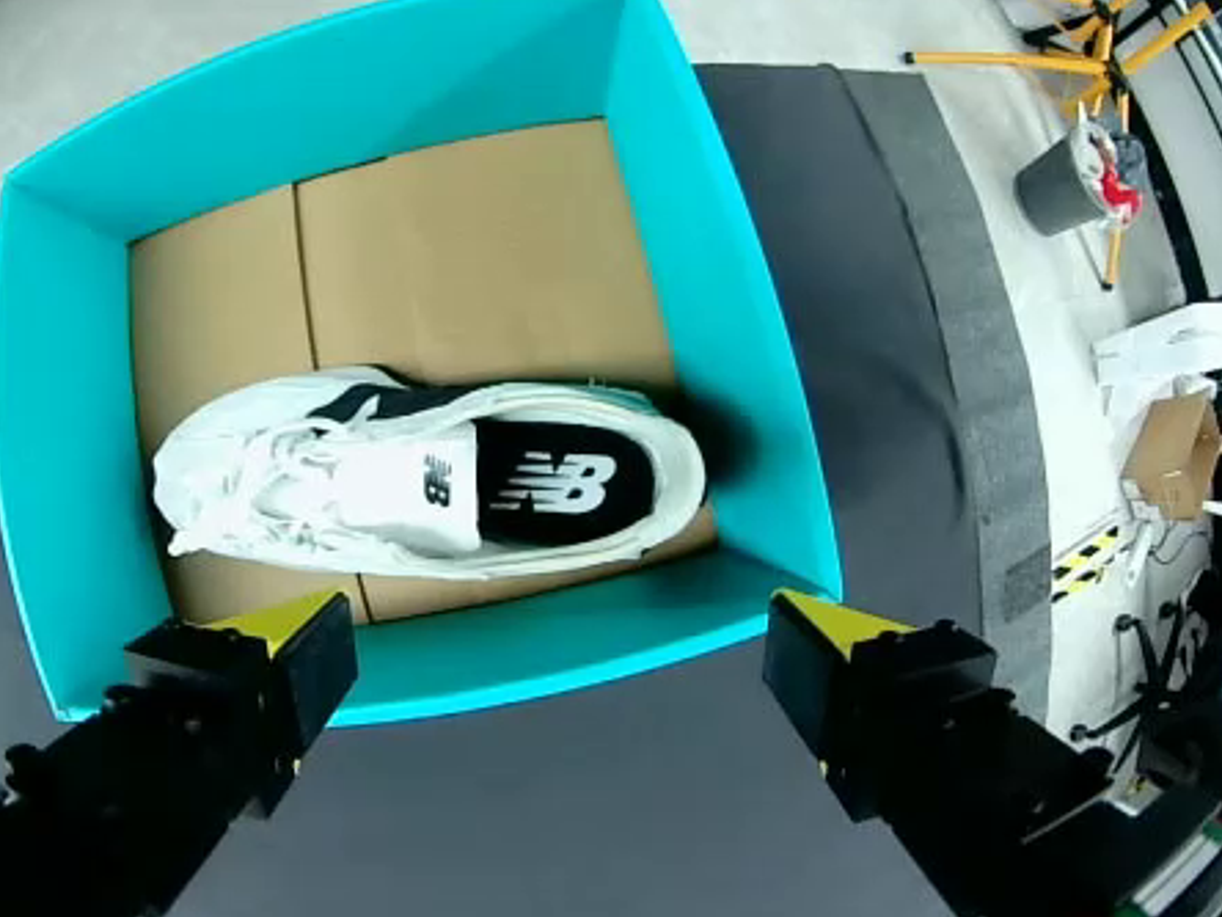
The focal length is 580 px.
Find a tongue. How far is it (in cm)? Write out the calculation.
Position in the image: (405, 494)
Edge pixels: (403, 442), (408, 546)
Span in pixels = sqrt((408 - 403)^2 + (546 - 442)^2) = 104 px
Physical span: about 4.4 cm
Depth = focal length * physical span / span in pixels = 580 * 4.4 / 104 = 24.5 cm
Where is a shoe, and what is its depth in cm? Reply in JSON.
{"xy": [350, 469], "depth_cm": 23.2}
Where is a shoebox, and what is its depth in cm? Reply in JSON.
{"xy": [469, 180], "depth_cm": 34.3}
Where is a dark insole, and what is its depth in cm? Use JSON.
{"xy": [560, 483], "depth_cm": 27.9}
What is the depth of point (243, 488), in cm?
22.6
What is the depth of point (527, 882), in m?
0.297
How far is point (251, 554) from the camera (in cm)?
23.8
